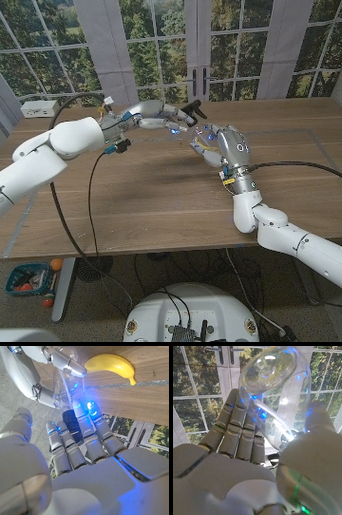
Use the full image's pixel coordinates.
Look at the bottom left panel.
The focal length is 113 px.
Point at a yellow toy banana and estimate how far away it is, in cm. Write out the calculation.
Location: (111, 366)
Edge pixels: (90, 358), (134, 373)
Size in the image = √((134 - 90)² + (373 - 358)²) = 46 px
Actual size ≈ 13.0 cm
Distance = focal length × actual size / size in the image = 113 × 13.0 / 46 = 31.9 cm
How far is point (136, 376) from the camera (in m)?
0.327
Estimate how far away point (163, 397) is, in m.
0.347
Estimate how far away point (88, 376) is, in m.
0.452
